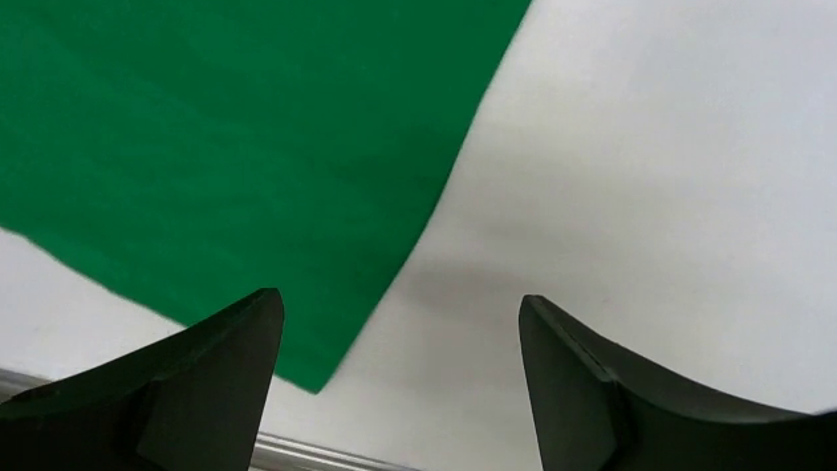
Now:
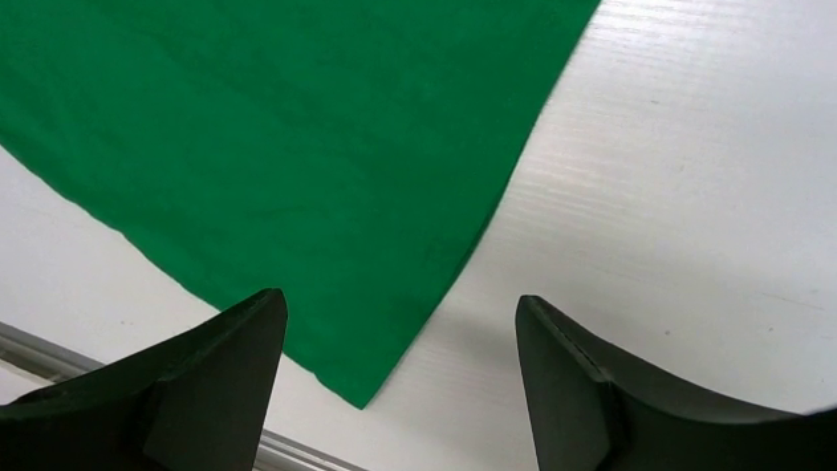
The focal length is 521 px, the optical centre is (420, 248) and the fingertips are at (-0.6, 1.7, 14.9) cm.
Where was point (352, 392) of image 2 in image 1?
[305, 378]
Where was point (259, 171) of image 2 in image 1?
[184, 165]
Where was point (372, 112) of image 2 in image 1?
[305, 98]
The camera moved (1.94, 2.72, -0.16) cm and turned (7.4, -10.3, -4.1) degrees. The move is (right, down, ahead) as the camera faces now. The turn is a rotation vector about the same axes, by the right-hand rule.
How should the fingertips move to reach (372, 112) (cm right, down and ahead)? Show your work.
Same point in image 1: (305, 98)
Lens distortion: small
With the camera's turn undone = (305, 98) rotated by (-7.4, 10.3, 4.1) degrees = (410, 167)
Parallax in y = 167 − 112 = 55 px
Pixels from centre = 167 − 248 = -81 px
Depth = (focal length × move down − pixels from centre × move ahead) ÷ parallax = (521 × 2.72 − (-81) × (-0.16)) ÷ 55 = (1417.12 − 12.96) ÷ 55 = 1404.16 ÷ 55 = 25.5 cm
Right of the camera = (x − centre x) × depth ÷ focal length = (372 − 420) × 25.5 ÷ 521 = -2.3 cm
Down from the camera = (y − centre y) × depth ÷ focal length = (112 − 248) × 25.5 ÷ 521 = -6.7 cm
From the fingertips = (right, down, depth) − fingertips = (-2.3, -6.7, 25.5) − (-0.6, 1.7, 14.9) = (-1.7, -8.4, 10.6) cm
If I closed now, would that point be between the fingertips? no
